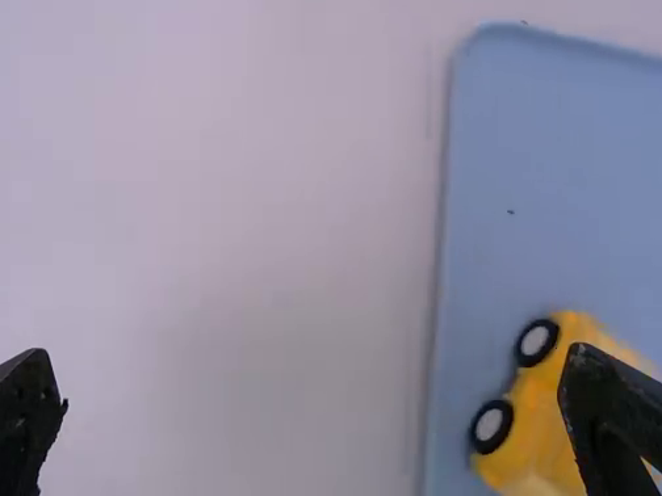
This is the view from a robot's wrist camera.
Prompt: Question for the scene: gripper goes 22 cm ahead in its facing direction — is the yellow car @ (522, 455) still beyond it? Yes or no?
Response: No

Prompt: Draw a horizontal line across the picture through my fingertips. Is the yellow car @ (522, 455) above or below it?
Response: Below

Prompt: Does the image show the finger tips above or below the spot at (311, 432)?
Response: Above

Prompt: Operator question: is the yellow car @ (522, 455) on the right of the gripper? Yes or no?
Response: Yes

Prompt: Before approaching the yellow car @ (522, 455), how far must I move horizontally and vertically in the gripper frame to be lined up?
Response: 9.8 cm to the right, 14.2 cm down

